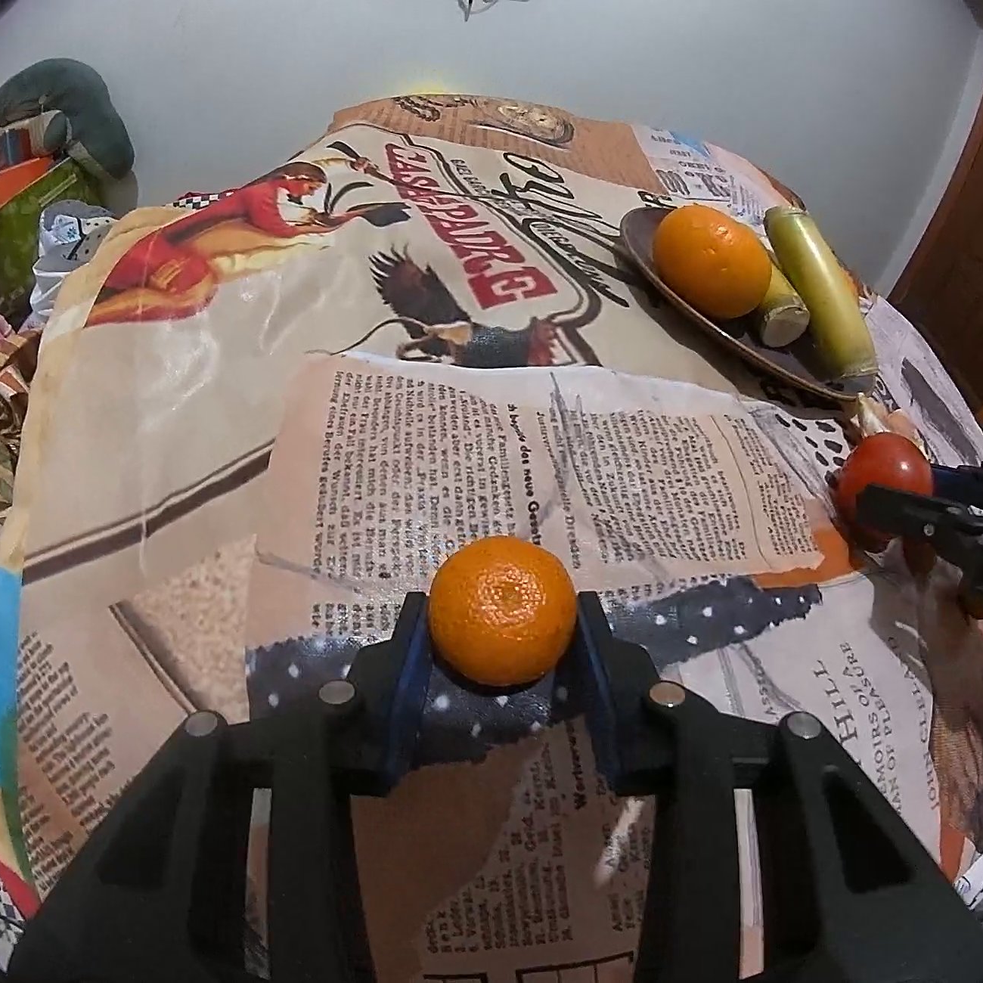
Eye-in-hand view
Question: Someone behind the camera has a finger on the small dimpled orange mandarin at (501, 599). Should I tell them to slide it right or left to reach the tomato at (883, 459)?
Answer: Right.

Question: To correct an aim that landed on the tomato at (883, 459) when the small dimpled orange mandarin at (501, 599) was the target, which way in the image should it move, right or left?
Answer: Left.

Question: Someone ordered these by distance from the lens, farthest first: the small dimpled orange mandarin at (501, 599), then the tomato at (883, 459). Is that correct or wrong?
Answer: Wrong.

